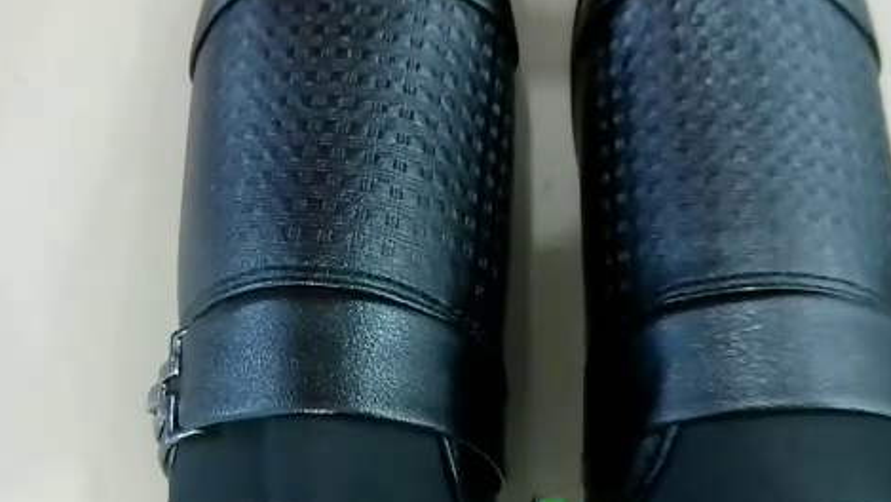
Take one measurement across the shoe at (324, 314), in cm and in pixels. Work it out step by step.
Physical size ~ 6.5 cm
Opposite edges: (180, 310), (502, 321)
Size in the image = sqrt((502 - 180)**2 + (321 - 310)**2) = 322 px
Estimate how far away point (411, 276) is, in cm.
12.9
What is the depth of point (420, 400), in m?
0.117
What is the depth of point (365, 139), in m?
0.132
